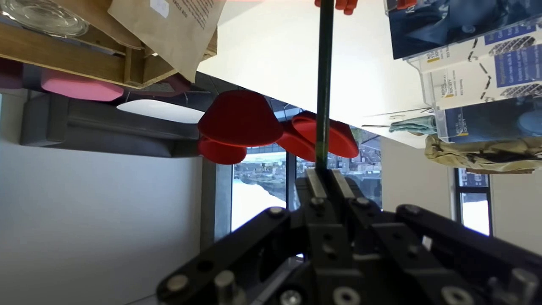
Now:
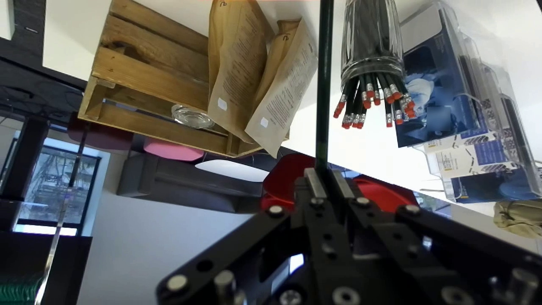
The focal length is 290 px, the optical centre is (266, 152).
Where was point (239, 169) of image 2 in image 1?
[170, 110]
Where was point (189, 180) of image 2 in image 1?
[112, 124]
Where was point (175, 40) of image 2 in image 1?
out of view
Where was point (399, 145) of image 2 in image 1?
[395, 55]
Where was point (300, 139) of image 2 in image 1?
[236, 63]
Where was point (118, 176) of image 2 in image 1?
[19, 122]
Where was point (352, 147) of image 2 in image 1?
[299, 77]
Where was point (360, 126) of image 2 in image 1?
[348, 6]
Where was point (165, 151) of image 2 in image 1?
[71, 90]
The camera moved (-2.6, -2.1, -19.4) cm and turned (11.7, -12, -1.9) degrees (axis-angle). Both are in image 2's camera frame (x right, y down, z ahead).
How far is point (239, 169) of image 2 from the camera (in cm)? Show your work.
In image 1: (170, 110)
Lens distortion: small
With the camera's turn undone = (170, 110) rotated by (-11.7, 12, 1.9) degrees = (235, 168)
Parallax in x = 235 − 239 = -4 px, too small to triangulate
Depth by eye ≈ 343.8 cm
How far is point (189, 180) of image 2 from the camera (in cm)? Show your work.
In image 1: (112, 124)
Lens distortion: small
With the camera's turn undone = (112, 124) rotated by (-11.7, 12, 1.9) degrees = (183, 180)
Parallax in x = 183 − 189 = -6 px, too small to triangulate
Depth by eye ≈ 386.8 cm
